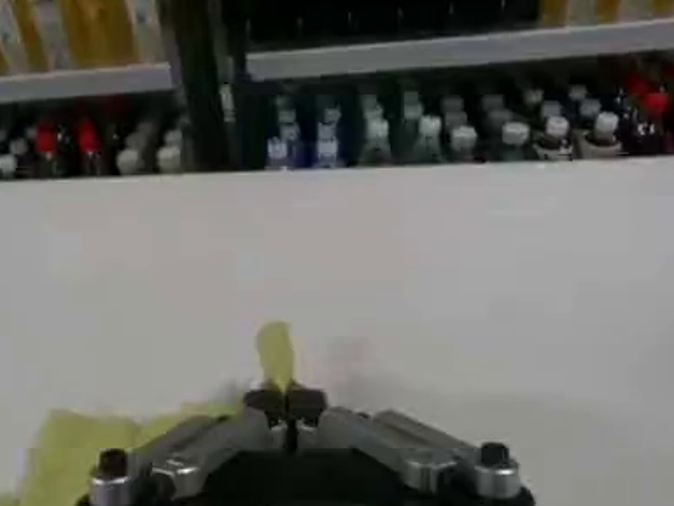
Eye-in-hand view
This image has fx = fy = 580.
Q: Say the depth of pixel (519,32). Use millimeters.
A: 865 mm
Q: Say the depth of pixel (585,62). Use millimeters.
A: 1097 mm
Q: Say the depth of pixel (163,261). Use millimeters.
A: 324 mm
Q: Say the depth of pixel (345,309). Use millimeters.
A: 288 mm
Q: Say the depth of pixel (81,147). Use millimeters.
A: 993 mm
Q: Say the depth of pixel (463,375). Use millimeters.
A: 252 mm
